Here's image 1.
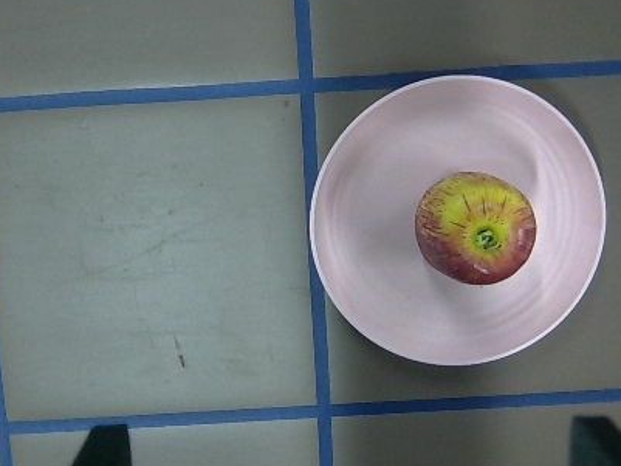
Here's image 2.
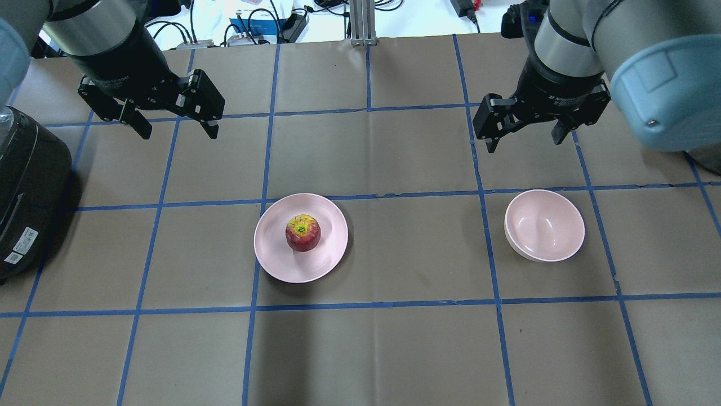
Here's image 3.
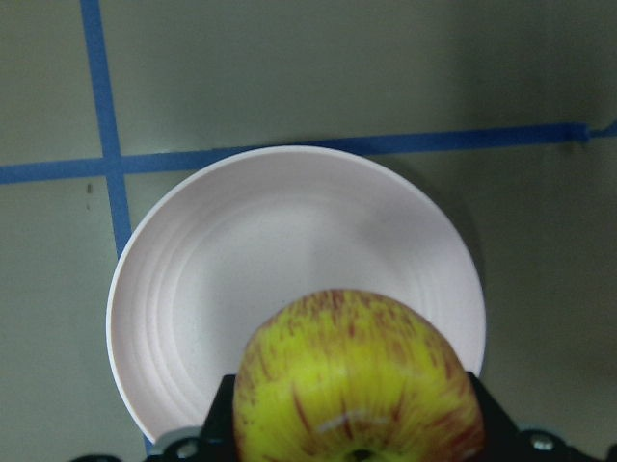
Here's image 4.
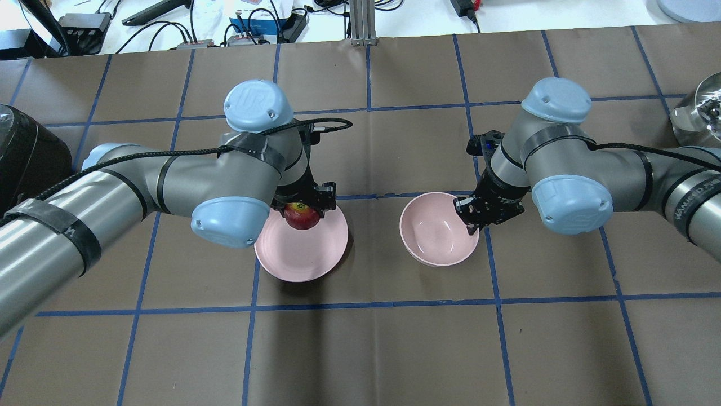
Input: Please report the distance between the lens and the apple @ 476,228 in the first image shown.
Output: 44.1 centimeters.
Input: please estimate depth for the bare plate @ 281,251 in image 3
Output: 24.9 centimeters.
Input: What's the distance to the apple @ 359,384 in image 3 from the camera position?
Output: 11.8 centimeters.
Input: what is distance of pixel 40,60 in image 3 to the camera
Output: 23.7 centimeters.
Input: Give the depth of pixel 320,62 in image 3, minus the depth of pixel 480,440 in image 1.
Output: -31.6 centimeters.
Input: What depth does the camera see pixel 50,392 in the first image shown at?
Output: 53.8 centimeters.
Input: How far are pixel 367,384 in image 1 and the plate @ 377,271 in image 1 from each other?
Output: 8.8 centimeters.
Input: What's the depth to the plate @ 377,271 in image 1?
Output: 51.4 centimeters.
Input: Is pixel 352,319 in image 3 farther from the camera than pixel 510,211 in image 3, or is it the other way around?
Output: Pixel 510,211 in image 3.
